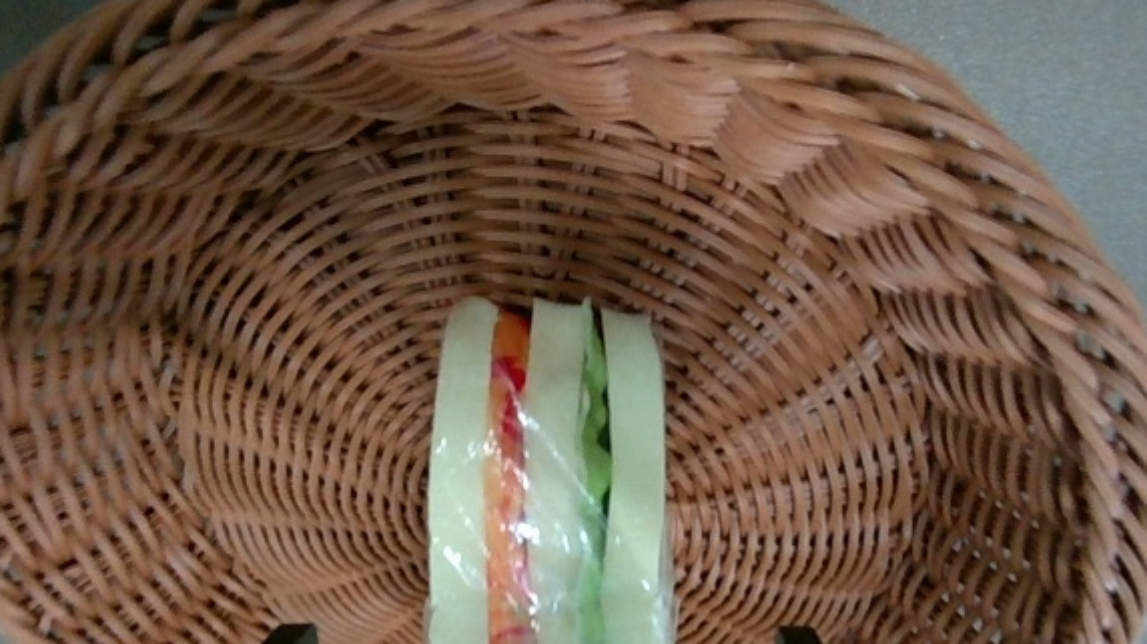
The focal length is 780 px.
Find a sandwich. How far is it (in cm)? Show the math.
Location: (544, 556)
Opposite edges: (430, 578), (671, 581)
Size in the image = √((671 − 430)² + (581 − 578)²) = 241 px
Physical size ≈ 5.1 cm
Depth = focal length × physical size / size in the image = 780 × 5.1 / 241 = 16.5 cm
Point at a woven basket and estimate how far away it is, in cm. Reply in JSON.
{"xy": [909, 400], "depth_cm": 19.8}
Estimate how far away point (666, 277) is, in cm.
18.3
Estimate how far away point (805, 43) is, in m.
0.12
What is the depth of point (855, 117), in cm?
12.4
